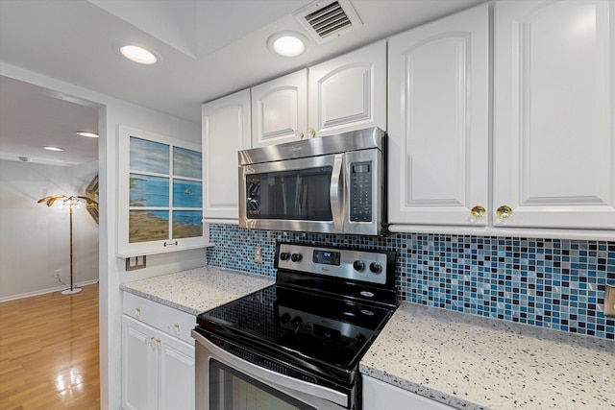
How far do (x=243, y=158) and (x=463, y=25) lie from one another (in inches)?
43.2

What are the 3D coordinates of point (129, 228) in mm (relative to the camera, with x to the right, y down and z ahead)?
(-1167, 151, 1757)

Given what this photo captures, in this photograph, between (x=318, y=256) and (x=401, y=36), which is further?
(x=318, y=256)

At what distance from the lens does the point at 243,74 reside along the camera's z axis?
4.68 feet

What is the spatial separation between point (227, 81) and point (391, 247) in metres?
1.27

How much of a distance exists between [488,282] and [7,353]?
13.4 feet

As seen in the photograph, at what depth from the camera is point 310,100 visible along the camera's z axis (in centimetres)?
132

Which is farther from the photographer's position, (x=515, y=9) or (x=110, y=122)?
(x=110, y=122)

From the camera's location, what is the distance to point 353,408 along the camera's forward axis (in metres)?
0.81

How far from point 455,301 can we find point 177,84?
1848mm

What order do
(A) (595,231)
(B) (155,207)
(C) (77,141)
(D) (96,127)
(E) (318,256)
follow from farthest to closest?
(C) (77,141)
(D) (96,127)
(B) (155,207)
(E) (318,256)
(A) (595,231)

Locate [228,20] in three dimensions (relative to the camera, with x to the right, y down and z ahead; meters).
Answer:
(-0.34, -0.80, 1.16)

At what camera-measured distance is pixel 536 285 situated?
3.52 feet

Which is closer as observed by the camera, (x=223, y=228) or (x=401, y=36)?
(x=401, y=36)

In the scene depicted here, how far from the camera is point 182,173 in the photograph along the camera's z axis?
208 centimetres

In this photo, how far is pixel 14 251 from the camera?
4102 millimetres

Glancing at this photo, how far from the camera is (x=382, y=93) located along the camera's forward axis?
112 cm

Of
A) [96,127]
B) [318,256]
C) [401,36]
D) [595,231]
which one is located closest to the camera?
[595,231]

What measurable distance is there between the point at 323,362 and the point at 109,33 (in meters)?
1.48

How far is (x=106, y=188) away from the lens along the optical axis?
170cm

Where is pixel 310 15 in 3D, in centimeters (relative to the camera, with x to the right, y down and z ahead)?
(1, -71, 101)

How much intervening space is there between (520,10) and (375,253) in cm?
105

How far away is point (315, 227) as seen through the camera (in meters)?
1.21
